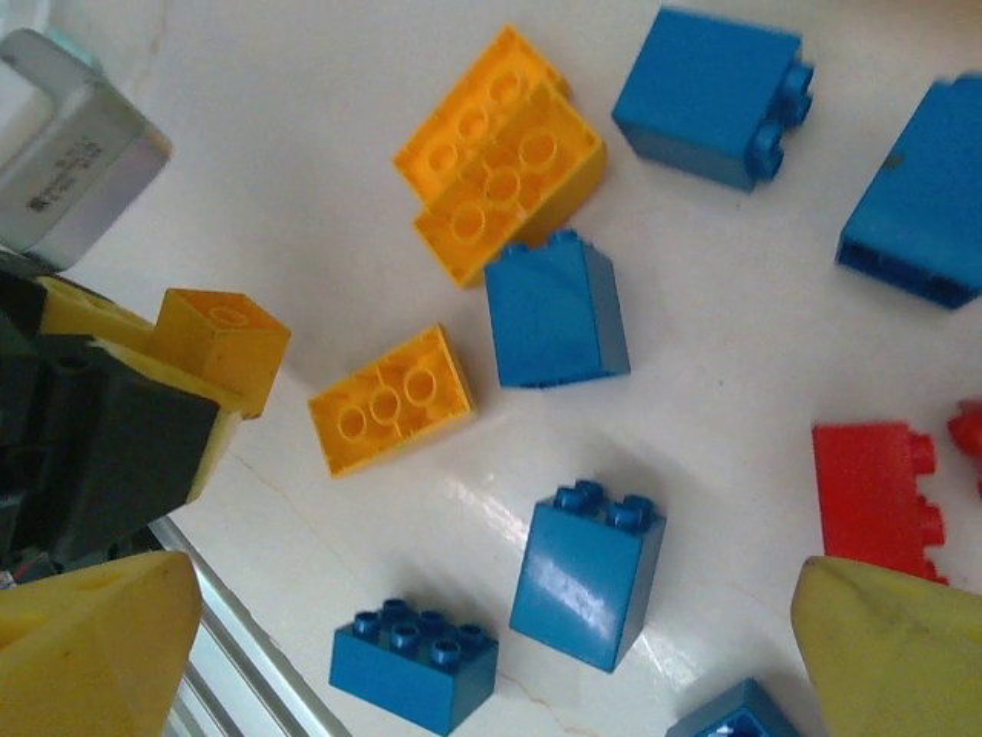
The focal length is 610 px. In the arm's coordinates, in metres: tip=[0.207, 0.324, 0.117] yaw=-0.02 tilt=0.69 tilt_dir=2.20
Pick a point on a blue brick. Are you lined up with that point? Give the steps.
Blue brick: pixel (588, 576)
Spot straight below the gripper: (625, 510)
Gap right in the image ≈ -0.010 m
Gap up in the image ≈ -0.018 m
Image right, in the arm's axes = (cos(yaw), sin(yaw)) = (cos(-0.02), sin(-0.02)) = (1.000, -0.020)
Image up, in the arm's axes = (-sin(yaw), cos(yaw)) = (0.020, 1.000)
Move = gap right × image right + gap up × image up = -0.010 × (1.000, -0.020) + (-0.018) × (0.020, 1.000) = (-0.010, -0.018) m
New position = tip + move = (0.207, 0.324) + (-0.010, -0.018) = (0.197, 0.306) m
Length of the move = √((-0.010)² + (-0.018)²) = 0.021 m
Lined up (within 0.02 m)? 0.021 ≥ 0.02, so no
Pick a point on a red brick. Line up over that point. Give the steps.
Red brick: pixel (875, 484)
Spot straight below the gripper: (625, 510)
Gap right in the image ≈ 0.058 m
Gap up in the image ≈ 0.011 m
Image right, in the arm's axes = (cos(yaw), sin(yaw)) = (cos(-0.02), sin(-0.02)) = (1.000, -0.020)
Image up, in the arm's axes = (-sin(yaw), cos(yaw)) = (0.020, 1.000)
Move = gap right × image right + gap up × image up = 0.058 × (1.000, -0.020) + 0.011 × (0.020, 1.000) = (0.058, 0.010) m
New position = tip + move = (0.207, 0.324) + (0.058, 0.010) = (0.265, 0.334) m
Length of the move = √(0.058² + 0.010²) = 0.059 m
Lined up before the move (within 0.02 m)? 0.059 ≥ 0.02, so no
